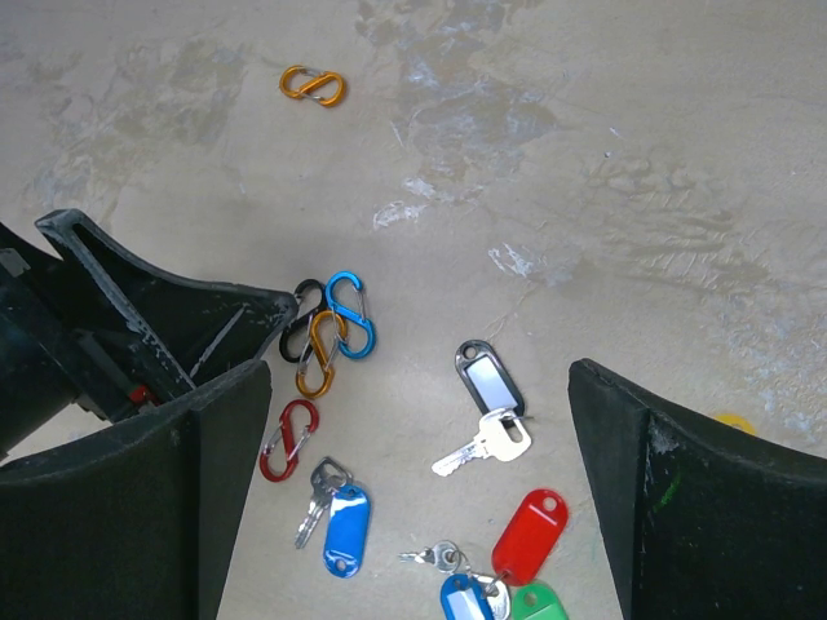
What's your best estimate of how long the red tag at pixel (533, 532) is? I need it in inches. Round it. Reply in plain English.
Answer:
The physical length of the red tag at pixel (533, 532) comes to roughly 2 inches.
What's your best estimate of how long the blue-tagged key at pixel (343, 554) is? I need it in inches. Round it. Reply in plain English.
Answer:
The physical length of the blue-tagged key at pixel (343, 554) comes to roughly 2 inches.
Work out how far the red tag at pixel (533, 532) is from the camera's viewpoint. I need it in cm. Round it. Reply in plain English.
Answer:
The red tag at pixel (533, 532) has a depth from the camera of 24 centimetres.
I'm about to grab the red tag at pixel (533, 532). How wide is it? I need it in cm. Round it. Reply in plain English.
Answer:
The width across the red tag at pixel (533, 532) works out to 2 centimetres.
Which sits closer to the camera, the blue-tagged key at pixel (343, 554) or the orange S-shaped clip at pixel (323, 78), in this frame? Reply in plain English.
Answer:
Of the blue-tagged key at pixel (343, 554) and the orange S-shaped clip at pixel (323, 78), the camera is closer to the blue-tagged key.
